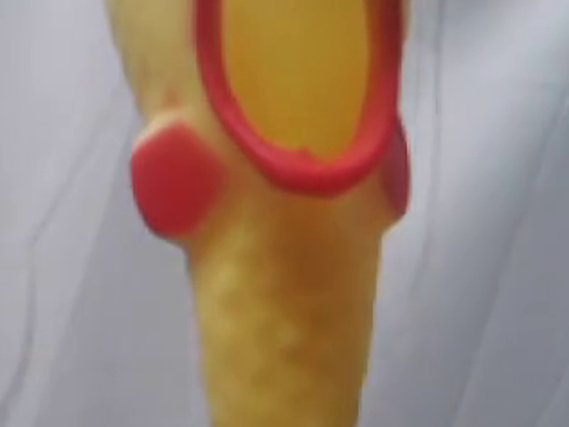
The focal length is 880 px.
<question>Are the camera and the spot at (108, 263) separated by more than 27 inches? Return JSON.</question>
<answer>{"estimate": false}</answer>
<question>the spot at (193, 27) further than 2 inches from cam
Return JSON.</question>
<answer>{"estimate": true}</answer>
<question>Quick check: how far is the spot at (328, 92) from the spot at (469, 283), in inches? Return JSON.</question>
<answer>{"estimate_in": 19.2}</answer>
<question>Camera distance of the spot at (225, 235), in inches? Return JSON.</question>
<answer>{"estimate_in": 3.9}</answer>
<question>Depth reading at the spot at (328, 92), in inches? Return JSON.</question>
<answer>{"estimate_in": 3.9}</answer>
<question>Quick one: depth of the spot at (29, 80), in inches? Return JSON.</question>
<answer>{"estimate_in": 18.9}</answer>
<question>Please tell me whether the spot at (469, 283) or the spot at (87, 49) is farther from the camera. Return JSON.</question>
<answer>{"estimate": "spot at (469, 283)"}</answer>
